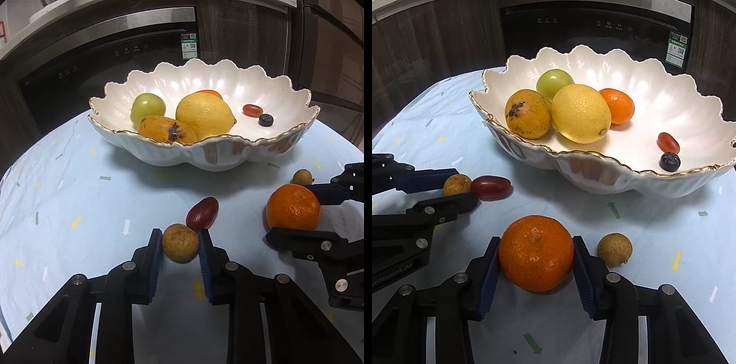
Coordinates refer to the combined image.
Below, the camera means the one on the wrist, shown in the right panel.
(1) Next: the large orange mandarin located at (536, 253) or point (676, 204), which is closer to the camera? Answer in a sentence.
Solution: Comparing the large orange mandarin located at (536, 253) with point (676, 204), the nearer to the camera is the large orange mandarin located at (536, 253).
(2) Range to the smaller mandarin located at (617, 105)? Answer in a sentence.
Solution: The smaller mandarin located at (617, 105) is at a depth of 0.182 metres.
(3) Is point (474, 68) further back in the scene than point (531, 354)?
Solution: Yes.
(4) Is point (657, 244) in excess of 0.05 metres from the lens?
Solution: Yes.
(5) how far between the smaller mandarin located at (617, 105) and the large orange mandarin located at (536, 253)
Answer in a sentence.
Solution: The actual distance between the smaller mandarin located at (617, 105) and the large orange mandarin located at (536, 253) is close to 0.164 metres.
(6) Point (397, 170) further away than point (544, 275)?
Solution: Yes.
